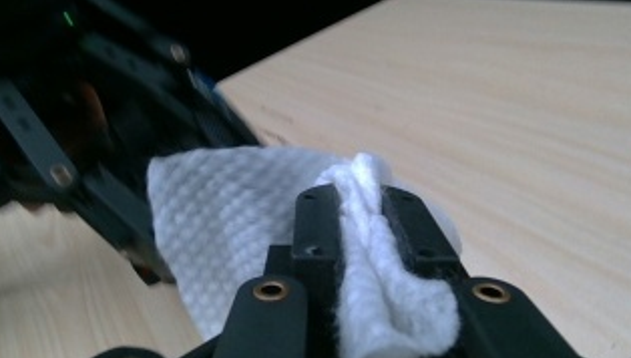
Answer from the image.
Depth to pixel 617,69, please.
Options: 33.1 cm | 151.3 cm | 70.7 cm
33.1 cm
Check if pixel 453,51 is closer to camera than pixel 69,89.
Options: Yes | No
No
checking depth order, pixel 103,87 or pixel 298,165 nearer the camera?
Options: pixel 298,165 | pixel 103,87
pixel 298,165
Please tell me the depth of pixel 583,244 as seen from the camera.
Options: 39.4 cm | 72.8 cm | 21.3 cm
21.3 cm
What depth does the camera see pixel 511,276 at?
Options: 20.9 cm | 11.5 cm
20.9 cm
